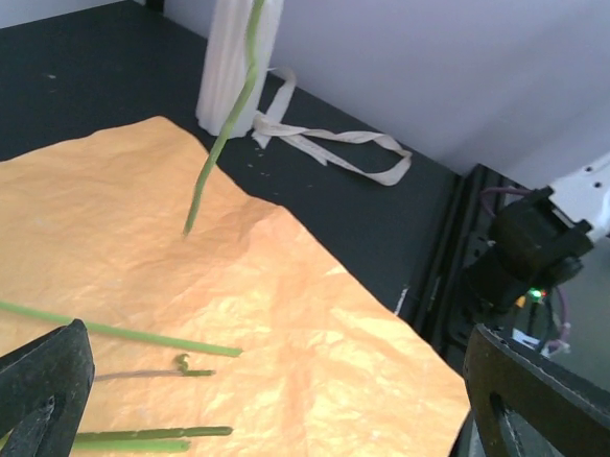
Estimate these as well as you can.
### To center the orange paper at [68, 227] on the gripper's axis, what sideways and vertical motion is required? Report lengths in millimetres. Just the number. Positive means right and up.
[-214, -121]

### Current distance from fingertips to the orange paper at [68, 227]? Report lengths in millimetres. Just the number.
376

